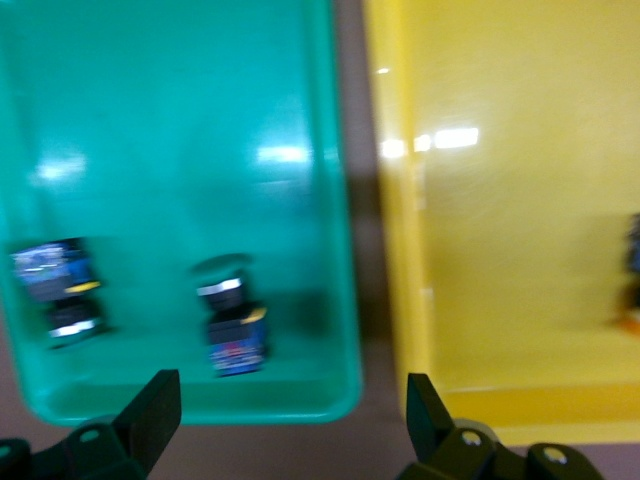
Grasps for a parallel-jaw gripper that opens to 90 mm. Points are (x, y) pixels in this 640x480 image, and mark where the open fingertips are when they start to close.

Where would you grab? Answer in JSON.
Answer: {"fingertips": [[201, 317], [281, 310]]}

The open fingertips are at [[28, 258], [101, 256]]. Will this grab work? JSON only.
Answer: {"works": true}

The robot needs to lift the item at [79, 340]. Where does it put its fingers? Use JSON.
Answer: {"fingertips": [[32, 241], [88, 347]]}

